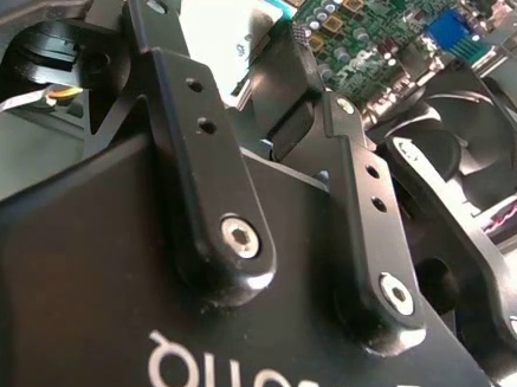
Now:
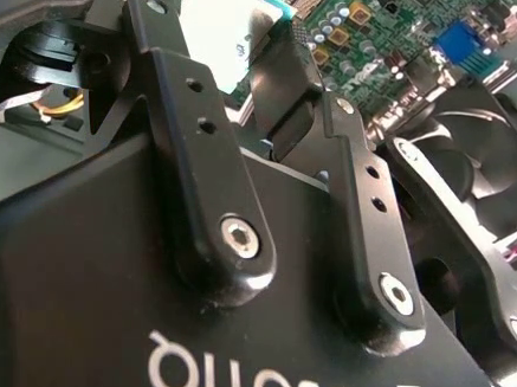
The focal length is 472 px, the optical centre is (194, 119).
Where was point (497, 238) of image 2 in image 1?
[481, 211]
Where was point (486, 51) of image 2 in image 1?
[475, 37]
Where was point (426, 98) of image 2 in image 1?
[417, 83]
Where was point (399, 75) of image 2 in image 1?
[391, 61]
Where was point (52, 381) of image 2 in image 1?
on the gripper
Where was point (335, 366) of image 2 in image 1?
on the gripper
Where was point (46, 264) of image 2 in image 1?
on the gripper
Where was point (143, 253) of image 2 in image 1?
on the gripper
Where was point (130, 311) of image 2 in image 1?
on the gripper
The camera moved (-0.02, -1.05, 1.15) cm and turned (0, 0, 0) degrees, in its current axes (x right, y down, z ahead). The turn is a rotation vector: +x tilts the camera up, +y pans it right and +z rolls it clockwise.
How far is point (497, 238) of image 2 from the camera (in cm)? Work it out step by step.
In image 1: (481, 211)
Lens distortion: small
With the camera's turn undone = (481, 211) rotated by (0, 0, 0) degrees = (481, 211)
Disparity in y = 211 - 238 = -27 px
Pixels from centre = 211 - 119 = 92 px
Depth = (focal length * move down - pixels from centre * move ahead) / disparity = (472 * (-1.05) - 92 * 1.15) / (-27) = (-495.6 - 105.8) / (-27) = -601.4 / (-27) = 22.3 cm
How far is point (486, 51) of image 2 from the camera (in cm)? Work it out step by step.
In image 1: (475, 37)
Lens distortion: small
With the camera's turn undone = (475, 37) rotated by (0, 0, 0) degrees = (475, 37)
Disparity in y = 37 - 51 = -14 px
Pixels from centre = 37 - 119 = -82 px
Depth = (focal length * move down - pixels from centre * move ahead) / disparity = (472 * (-1.05) - (-82) * 1.15) / (-14) = (-495.6 - (-94.3)) / (-14) = -401.3 / (-14) = 28.7 cm
